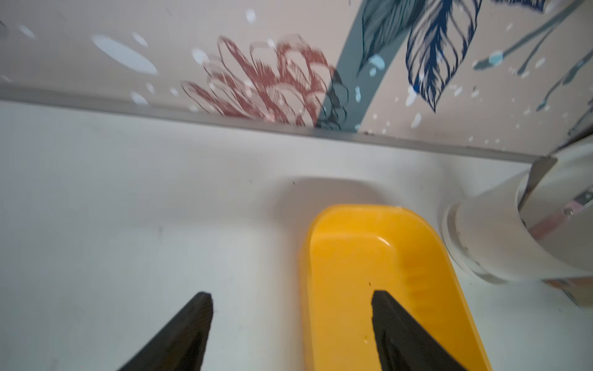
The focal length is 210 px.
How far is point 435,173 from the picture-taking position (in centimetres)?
38.3

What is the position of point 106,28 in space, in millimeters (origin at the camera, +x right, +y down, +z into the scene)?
(-215, -164, 238)

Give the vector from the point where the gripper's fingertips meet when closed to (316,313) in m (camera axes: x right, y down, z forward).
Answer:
(0.026, 0.085, 0.132)

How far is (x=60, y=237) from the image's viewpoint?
0.21 m

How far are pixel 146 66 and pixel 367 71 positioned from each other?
314 millimetres

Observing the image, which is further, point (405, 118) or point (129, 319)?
point (405, 118)

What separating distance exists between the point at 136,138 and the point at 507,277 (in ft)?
1.69

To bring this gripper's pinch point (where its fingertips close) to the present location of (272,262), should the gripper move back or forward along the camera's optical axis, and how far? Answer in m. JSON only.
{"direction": "forward", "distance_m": 0.149}

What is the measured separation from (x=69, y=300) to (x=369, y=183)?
1.221 feet

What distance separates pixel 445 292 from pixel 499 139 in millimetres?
461

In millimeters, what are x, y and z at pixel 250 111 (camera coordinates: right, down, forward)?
(-72, -110, 349)

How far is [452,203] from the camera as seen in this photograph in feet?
1.18

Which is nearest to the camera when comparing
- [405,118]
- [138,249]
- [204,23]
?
[138,249]

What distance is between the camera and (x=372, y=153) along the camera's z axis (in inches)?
14.45

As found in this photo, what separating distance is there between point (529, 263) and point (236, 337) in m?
0.33

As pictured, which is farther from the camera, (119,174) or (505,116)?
(505,116)

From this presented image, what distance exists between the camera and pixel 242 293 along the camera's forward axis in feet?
0.73

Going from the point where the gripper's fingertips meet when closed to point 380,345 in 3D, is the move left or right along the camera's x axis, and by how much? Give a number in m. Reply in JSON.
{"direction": "right", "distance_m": 0.037}

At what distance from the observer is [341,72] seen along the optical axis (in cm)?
31.7

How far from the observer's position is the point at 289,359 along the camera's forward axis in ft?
0.68

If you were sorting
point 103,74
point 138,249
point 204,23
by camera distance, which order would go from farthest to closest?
point 103,74
point 204,23
point 138,249

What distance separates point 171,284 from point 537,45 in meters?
0.59

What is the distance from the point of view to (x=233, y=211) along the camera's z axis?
262 mm

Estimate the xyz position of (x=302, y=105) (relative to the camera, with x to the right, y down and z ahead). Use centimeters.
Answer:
(1.5, -12.1, 35.4)

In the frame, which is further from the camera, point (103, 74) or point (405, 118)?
point (405, 118)

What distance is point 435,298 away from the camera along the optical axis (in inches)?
8.86

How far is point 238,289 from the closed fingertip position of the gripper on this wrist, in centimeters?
15.3
